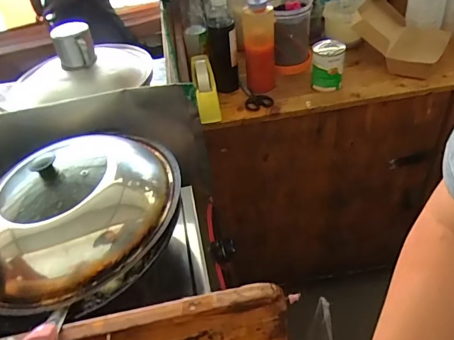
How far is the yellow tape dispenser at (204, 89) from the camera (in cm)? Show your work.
Opposite edges: (198, 55), (211, 123)
Physical size ≈ 16.4 cm
Size in pixels = sqrt((211 - 198)^2 + (123 - 55)^2) = 69 px
Focal length ≈ 400 px
Depth = focal length * physical size / size in pixels = 400 * 16.4 / 69 = 95.1 cm
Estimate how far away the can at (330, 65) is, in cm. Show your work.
Opposite edges: (329, 38), (327, 91)
Physical size ≈ 12.5 cm
Size in pixels = sqrt((329 - 327)^2 + (91 - 38)^2) = 53 px
Depth = focal length * physical size / size in pixels = 400 * 12.5 / 53 = 94.3 cm
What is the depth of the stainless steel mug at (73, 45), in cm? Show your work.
Opposite edges: (66, 22), (80, 69)
Physical size ≈ 10.6 cm
Size in pixels = sqrt((80 - 66)^2 + (69 - 22)^2) = 49 px
Depth = focal length * physical size / size in pixels = 400 * 10.6 / 49 = 86.5 cm
